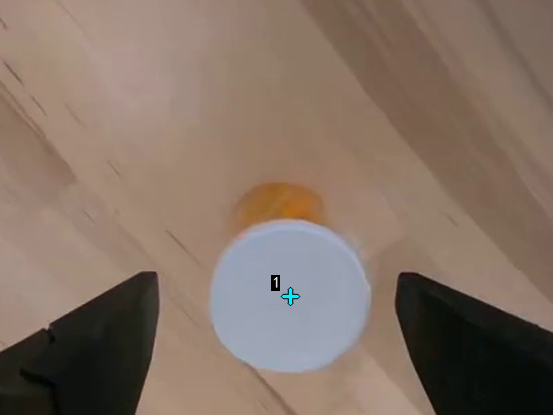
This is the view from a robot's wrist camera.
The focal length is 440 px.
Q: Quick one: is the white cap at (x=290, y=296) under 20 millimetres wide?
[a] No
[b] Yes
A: a
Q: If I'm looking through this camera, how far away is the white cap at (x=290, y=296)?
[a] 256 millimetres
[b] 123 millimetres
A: b
